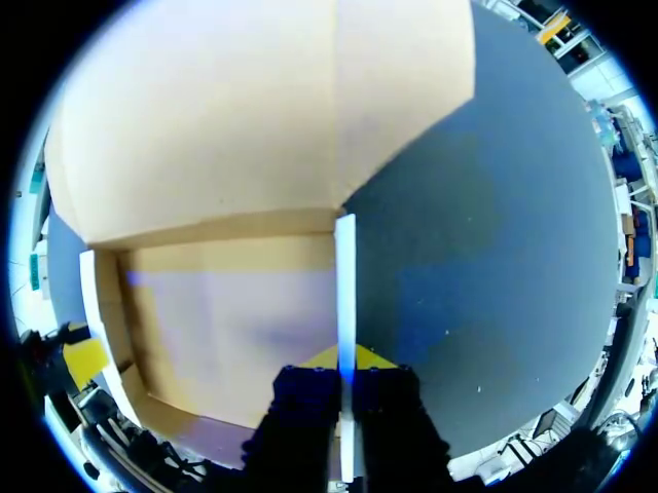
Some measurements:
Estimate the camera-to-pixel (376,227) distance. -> 10.9 cm
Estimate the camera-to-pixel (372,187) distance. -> 10.8 cm
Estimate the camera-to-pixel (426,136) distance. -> 10.7 cm
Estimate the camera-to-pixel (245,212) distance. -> 10.6 cm
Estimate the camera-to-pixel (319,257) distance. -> 10.8 cm
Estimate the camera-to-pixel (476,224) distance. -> 11.0 cm
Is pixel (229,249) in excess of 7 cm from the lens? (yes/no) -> yes
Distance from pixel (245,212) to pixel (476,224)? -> 13.3 cm
